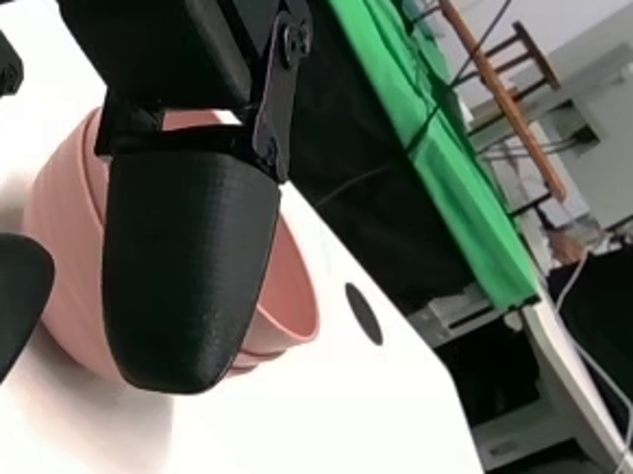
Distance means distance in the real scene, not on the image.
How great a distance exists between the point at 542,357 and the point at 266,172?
1.393 m

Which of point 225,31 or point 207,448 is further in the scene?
point 207,448

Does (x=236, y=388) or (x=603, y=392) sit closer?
(x=236, y=388)

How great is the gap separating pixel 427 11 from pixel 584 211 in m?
0.504

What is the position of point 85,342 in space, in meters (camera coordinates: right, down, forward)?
(-0.082, 0.038, 0.304)

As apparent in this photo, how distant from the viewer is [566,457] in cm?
171.9

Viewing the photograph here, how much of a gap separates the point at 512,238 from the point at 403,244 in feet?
0.654

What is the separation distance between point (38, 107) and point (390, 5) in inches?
39.54

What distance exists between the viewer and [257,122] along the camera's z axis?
0.141 meters

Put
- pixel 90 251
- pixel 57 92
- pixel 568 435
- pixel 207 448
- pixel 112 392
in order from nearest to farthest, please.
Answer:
1. pixel 90 251
2. pixel 112 392
3. pixel 207 448
4. pixel 57 92
5. pixel 568 435

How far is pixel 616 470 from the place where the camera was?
161.0 cm

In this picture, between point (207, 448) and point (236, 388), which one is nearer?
point (207, 448)

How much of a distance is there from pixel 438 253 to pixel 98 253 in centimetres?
98.5

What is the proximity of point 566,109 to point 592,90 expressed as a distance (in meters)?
0.064

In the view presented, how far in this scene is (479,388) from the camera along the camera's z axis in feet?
5.810

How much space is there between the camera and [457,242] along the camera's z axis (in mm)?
1227

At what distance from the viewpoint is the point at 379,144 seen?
1.116 m

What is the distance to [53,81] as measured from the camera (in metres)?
0.441

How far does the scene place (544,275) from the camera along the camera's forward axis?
1.889 metres

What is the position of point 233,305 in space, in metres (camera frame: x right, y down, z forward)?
(-0.014, 0.011, 0.145)

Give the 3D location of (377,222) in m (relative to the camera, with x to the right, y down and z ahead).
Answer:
(0.078, -0.021, 1.187)

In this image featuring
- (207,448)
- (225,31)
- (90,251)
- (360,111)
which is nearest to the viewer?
(225,31)

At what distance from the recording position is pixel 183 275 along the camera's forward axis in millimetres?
141
